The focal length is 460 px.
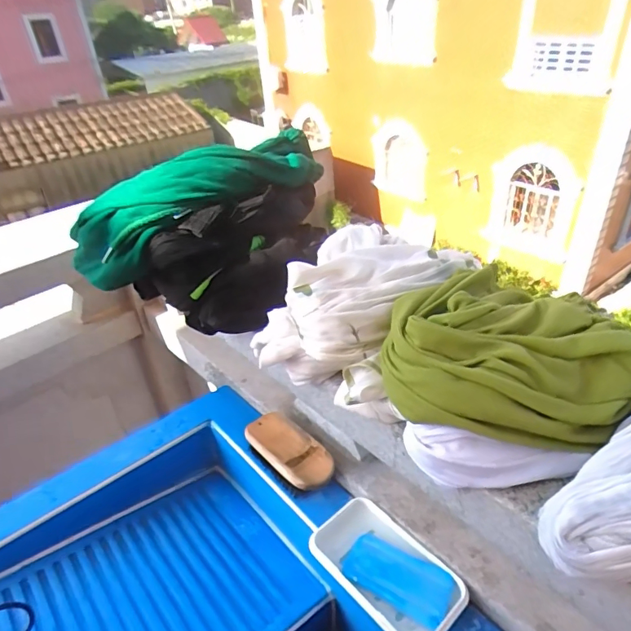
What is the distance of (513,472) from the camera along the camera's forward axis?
0.34m

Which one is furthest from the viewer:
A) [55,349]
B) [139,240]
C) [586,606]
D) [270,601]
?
[55,349]

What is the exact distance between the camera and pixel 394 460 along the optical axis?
423mm

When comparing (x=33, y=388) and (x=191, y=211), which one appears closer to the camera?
(x=191, y=211)

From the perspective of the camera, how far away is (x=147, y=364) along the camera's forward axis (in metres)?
0.96

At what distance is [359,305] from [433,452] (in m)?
0.13

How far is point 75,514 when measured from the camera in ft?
1.85

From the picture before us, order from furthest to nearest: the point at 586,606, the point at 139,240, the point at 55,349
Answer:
the point at 55,349 > the point at 139,240 > the point at 586,606

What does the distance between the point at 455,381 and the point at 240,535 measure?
428 mm

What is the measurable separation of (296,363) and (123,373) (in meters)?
0.63

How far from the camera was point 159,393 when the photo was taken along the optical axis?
3.287 feet

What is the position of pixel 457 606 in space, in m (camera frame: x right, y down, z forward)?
(0.132, 0.271, 0.429)

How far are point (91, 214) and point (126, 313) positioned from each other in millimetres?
439

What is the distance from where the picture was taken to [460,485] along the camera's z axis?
35.2 centimetres

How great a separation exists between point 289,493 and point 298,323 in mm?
254

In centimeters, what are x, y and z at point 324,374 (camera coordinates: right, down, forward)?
(0.9, 5.8, 45.2)

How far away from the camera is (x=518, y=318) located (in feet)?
1.22

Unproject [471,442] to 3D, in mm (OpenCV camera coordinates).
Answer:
(113, 91, 333)

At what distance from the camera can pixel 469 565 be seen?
18.13 inches

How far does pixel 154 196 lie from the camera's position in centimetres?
46.3

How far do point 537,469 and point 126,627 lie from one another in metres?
0.46

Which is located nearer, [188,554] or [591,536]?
[591,536]

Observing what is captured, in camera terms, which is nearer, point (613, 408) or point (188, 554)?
point (613, 408)
